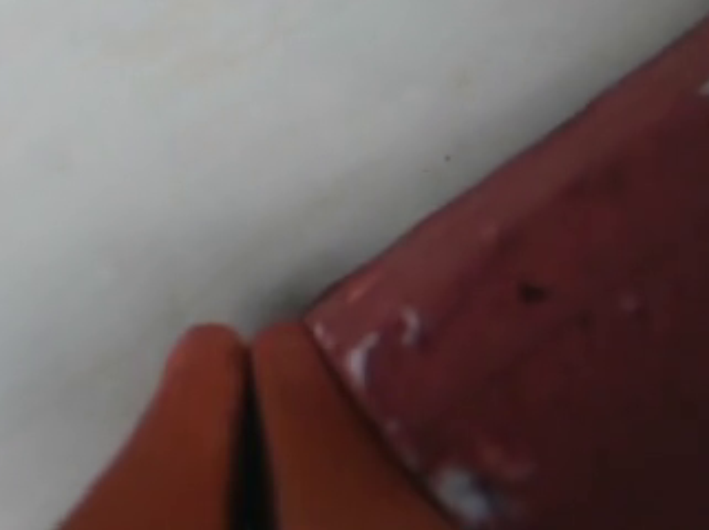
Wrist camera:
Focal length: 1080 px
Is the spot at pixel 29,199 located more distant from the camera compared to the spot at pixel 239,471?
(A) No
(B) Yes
B

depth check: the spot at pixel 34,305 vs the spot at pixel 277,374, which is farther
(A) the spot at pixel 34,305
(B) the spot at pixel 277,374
A

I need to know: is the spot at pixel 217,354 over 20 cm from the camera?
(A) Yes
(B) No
B

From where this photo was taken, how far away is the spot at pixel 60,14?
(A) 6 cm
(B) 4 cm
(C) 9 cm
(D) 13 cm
D

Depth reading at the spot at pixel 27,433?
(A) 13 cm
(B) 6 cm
A

